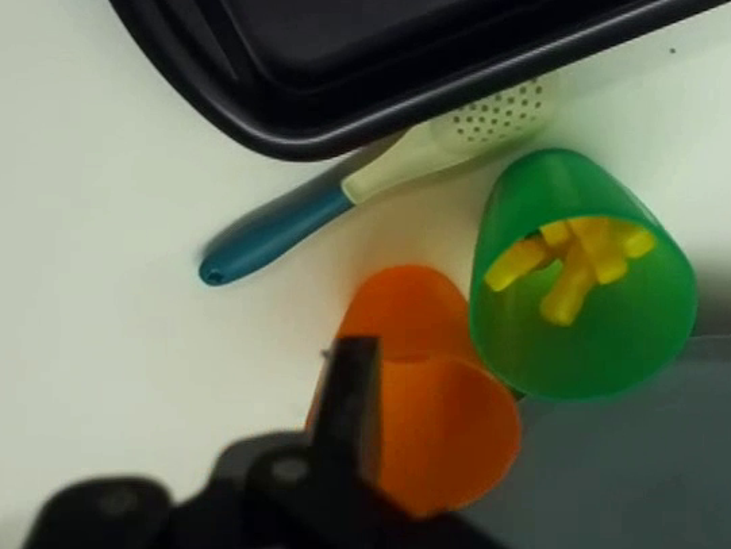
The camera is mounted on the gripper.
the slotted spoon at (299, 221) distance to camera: 0.394 m
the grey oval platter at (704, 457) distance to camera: 0.468 m
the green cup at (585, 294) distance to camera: 0.378 m
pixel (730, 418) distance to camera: 0.454 m
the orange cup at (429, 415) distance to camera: 0.417 m
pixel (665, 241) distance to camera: 0.322 m
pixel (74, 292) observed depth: 0.427 m
